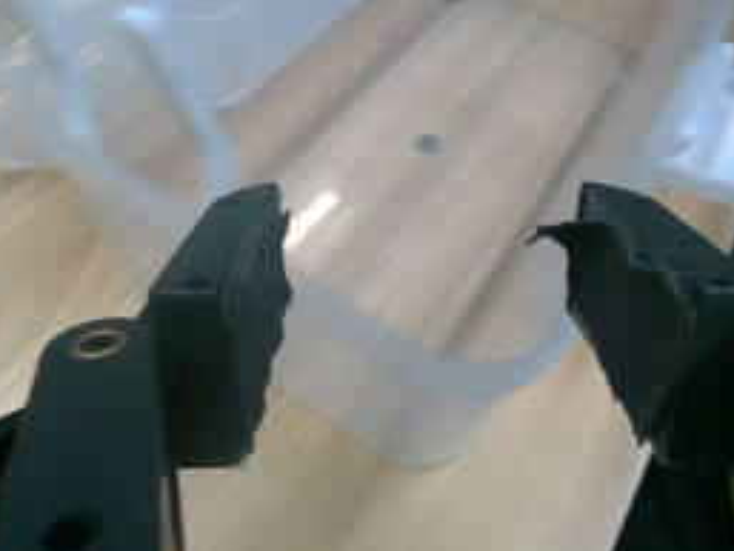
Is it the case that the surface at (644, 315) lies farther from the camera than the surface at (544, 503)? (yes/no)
no

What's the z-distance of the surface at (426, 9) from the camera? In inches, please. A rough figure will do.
16 inches

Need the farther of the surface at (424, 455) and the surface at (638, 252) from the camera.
the surface at (424, 455)

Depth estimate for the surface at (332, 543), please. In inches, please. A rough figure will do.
9 inches

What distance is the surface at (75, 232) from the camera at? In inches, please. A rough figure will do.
11 inches

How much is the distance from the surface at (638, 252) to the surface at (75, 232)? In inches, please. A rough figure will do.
10 inches

